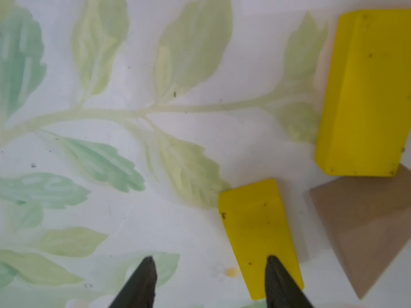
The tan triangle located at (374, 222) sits 0.068 m from the gripper's fingertips.
